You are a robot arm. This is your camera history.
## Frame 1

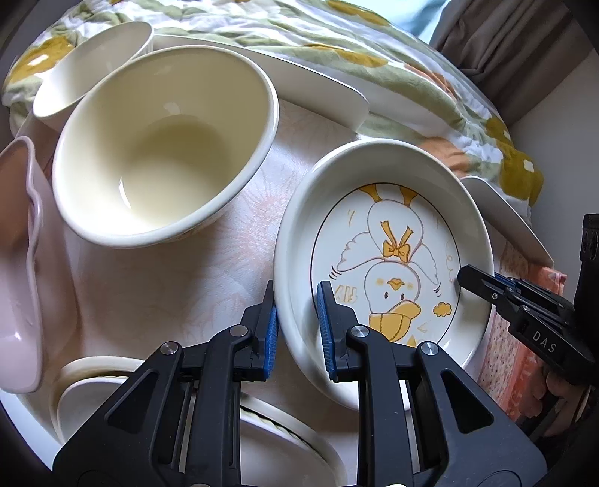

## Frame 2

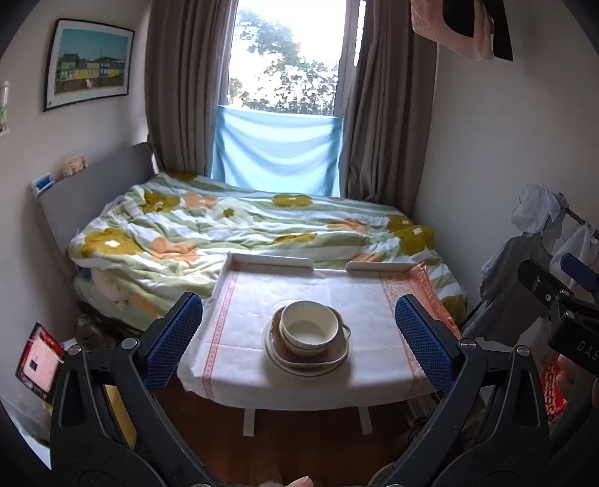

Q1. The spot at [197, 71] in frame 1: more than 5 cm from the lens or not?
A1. Yes

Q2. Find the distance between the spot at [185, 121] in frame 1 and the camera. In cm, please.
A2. Close to 12.3 cm.

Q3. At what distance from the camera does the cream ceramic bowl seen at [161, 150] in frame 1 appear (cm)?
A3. Around 12.4 cm.

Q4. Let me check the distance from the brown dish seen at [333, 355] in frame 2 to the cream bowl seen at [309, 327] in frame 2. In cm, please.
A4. The distance is about 9.3 cm.

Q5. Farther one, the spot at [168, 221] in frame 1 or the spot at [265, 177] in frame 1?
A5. That would be the spot at [265, 177] in frame 1.

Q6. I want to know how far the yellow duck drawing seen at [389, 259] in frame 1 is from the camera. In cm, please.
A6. It's about 14.4 cm away.

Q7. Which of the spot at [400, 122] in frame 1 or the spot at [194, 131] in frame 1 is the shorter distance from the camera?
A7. The spot at [194, 131] in frame 1 is closer.

